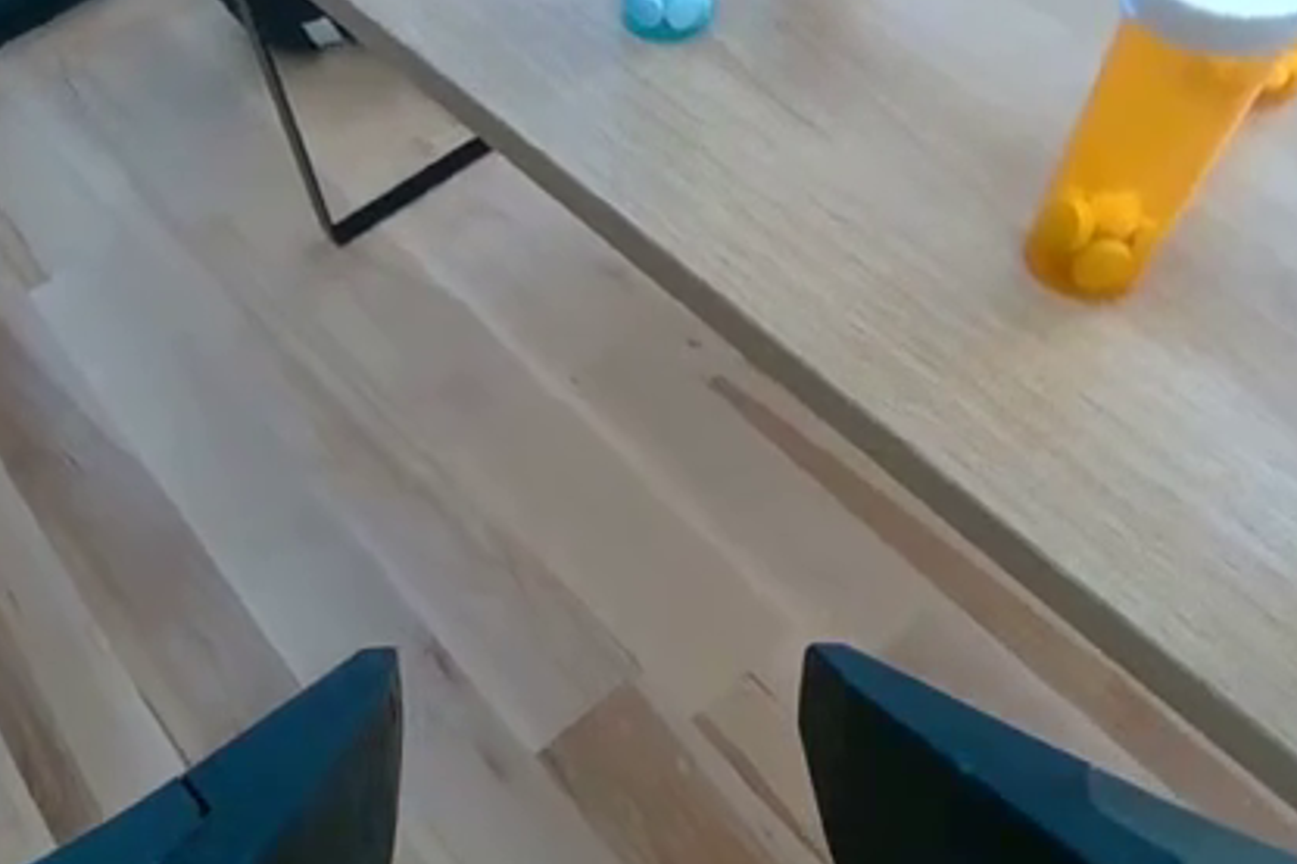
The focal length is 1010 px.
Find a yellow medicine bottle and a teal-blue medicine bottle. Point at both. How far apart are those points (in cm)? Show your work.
Yellow medicine bottle: at (1226, 7), depth ≈ 14.1 cm
Teal-blue medicine bottle: at (684, 7), depth ≈ 23.8 cm
Gap in the image plane ≈ 7.8 cm
Depth gap = 23.8 - 14.1 = 9.7 cm
Straight-line distance = √(gap in the image plane² + depth gap²) = √(7.8² + 9.7²) = 12.4 cm
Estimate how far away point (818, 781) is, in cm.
10.1
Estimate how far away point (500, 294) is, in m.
0.40
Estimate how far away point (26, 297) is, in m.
0.43
